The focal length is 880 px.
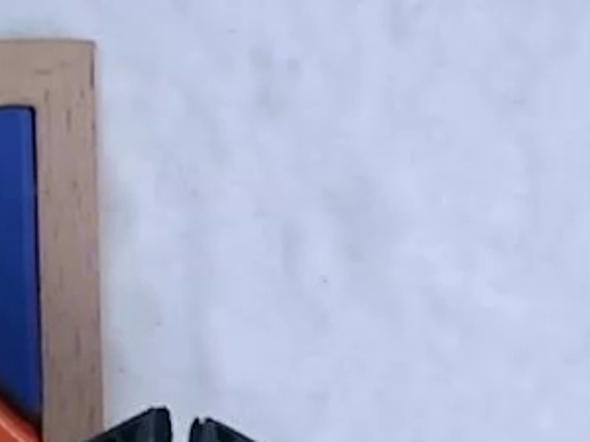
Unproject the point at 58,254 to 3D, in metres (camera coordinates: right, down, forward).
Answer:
(-0.037, 0.005, 0.135)

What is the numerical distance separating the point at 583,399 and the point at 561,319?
0.01 meters

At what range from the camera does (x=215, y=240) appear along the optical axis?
5.77 inches

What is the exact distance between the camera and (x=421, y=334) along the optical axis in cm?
15.0

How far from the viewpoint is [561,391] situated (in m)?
0.15

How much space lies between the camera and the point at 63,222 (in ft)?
0.44

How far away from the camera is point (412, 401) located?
0.15 meters

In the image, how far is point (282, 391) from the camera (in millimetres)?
148

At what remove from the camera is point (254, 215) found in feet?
0.48

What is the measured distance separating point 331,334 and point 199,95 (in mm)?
45

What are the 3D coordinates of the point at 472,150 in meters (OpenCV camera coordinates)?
(0.029, -0.011, 0.151)

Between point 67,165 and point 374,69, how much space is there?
0.171ft

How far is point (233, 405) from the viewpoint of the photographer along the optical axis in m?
0.15

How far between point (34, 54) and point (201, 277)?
0.144 feet

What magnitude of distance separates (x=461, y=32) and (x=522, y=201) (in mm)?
29

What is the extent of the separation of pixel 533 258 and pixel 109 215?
71 millimetres

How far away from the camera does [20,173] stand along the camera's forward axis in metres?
0.13

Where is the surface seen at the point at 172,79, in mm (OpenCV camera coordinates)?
(-20, -23, 146)
